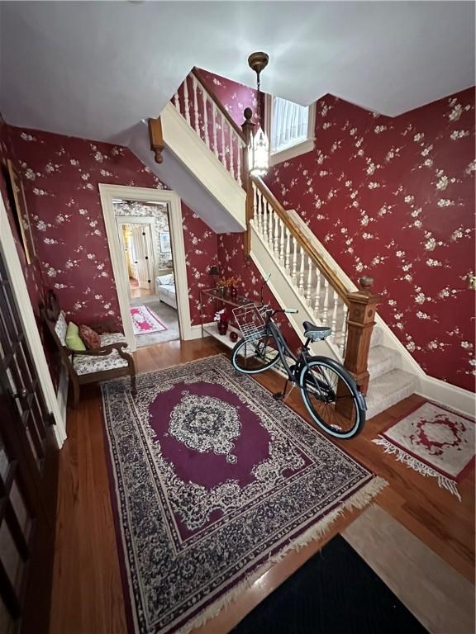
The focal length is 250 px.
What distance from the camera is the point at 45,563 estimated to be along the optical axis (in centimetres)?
110

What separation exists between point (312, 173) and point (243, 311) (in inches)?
71.7

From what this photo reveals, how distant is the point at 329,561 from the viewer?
46.5 inches

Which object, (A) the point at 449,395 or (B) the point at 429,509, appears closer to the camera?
(B) the point at 429,509

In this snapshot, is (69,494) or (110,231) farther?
(110,231)

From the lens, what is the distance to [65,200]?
2.85 m

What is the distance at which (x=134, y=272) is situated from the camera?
848 centimetres

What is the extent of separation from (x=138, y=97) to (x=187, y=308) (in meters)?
2.50

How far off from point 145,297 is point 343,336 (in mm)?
6031

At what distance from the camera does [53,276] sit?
293 cm

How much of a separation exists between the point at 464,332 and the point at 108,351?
3.12 meters

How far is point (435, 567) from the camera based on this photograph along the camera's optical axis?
1.15 meters

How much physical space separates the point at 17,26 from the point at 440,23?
2108 millimetres

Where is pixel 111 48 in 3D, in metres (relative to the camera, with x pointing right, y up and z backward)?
(-0.72, 1.52, -1.42)

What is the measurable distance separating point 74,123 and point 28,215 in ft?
3.31

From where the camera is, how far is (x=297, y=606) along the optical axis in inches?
41.1

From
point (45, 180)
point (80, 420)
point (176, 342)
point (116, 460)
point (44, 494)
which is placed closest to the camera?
point (44, 494)

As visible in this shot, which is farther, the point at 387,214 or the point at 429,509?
the point at 387,214

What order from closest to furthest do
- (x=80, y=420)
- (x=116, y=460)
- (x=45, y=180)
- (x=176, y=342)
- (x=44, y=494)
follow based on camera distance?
(x=44, y=494) → (x=116, y=460) → (x=80, y=420) → (x=45, y=180) → (x=176, y=342)

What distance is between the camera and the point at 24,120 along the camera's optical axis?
7.72ft

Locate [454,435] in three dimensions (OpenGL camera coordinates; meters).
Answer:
(1.66, -0.91, -1.92)

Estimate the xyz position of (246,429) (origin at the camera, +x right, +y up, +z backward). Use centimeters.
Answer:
(7, -90, -201)

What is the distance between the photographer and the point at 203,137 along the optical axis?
10.2ft
